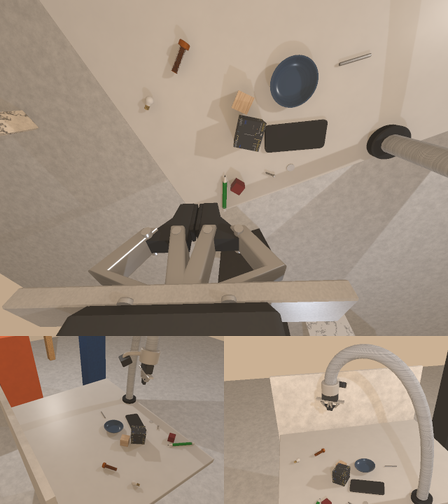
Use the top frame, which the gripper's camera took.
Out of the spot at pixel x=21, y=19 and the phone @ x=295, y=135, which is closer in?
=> The phone @ x=295, y=135
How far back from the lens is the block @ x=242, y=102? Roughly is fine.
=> 369 mm
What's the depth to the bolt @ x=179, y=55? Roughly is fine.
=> 357 mm
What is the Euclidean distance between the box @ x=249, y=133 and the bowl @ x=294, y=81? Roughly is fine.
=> 165 mm
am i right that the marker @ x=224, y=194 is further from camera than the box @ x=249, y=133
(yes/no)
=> Yes
